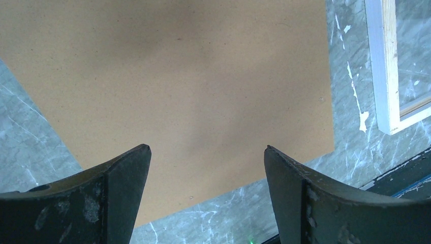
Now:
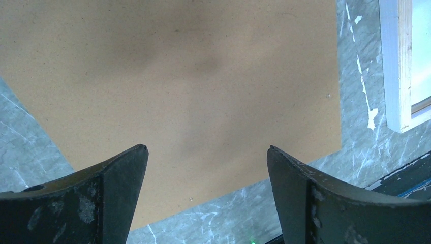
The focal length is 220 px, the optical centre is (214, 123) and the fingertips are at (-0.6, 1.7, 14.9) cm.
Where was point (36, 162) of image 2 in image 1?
[46, 161]
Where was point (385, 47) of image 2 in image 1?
[372, 54]
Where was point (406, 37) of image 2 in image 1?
[391, 45]
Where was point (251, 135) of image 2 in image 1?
[249, 136]
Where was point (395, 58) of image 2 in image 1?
[382, 64]
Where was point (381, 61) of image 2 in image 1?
[370, 67]
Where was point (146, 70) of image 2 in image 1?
[150, 75]
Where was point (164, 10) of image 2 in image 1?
[168, 20]
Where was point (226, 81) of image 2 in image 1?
[224, 85]
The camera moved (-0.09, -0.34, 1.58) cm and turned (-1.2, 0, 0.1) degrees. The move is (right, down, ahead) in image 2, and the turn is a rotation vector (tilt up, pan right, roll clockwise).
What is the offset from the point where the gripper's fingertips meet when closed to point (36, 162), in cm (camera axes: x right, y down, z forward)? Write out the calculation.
In image 1: (46, 161)
Lens distortion: small
With the camera's turn undone = (46, 161) rotated by (1.2, 0, -0.1) degrees = (47, 157)
Shift in x = 47 - 36 = 11 px
Pixels from centre = 47 - 214 = -167 px
Depth = (focal length * move right - pixels from centre * move ahead) / shift = (220 * (-0.09) - (-167) * 1.58) / 11 = (-19.8 - (-263.86)) / 11 = 244.06 / 11 = 22.2 cm
Right of the camera ~ -18.3 cm
Down from the camera ~ 4.0 cm
From the fingertips = (right, down, depth) - fingertips = (-18.3, 4.0, 22.2) - (-0.6, 1.7, 14.9) = (-17.7, 2.3, 7.3) cm
Between the fingers? no
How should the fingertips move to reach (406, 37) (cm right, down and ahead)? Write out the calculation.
In image 1: (391, 45)
Lens distortion: small
With the camera's turn undone = (391, 45) rotated by (1.2, 0, -0.1) degrees = (392, 39)
Shift in x = 392 - 406 = -14 px
Pixels from centre = 392 - 214 = 178 px
Depth = (focal length * move right - pixels from centre * move ahead) / shift = (220 * (-0.09) - 178 * 1.58) / (-14) = (-19.8 - 281.24) / (-14) = -301.04 / (-14) = 21.5 cm
Right of the camera ~ 19.0 cm
Down from the camera ~ -8.5 cm
From the fingertips = (right, down, depth) - fingertips = (19.0, -8.5, 21.5) - (-0.6, 1.7, 14.9) = (19.6, -10.2, 6.6) cm
Between the fingers? no
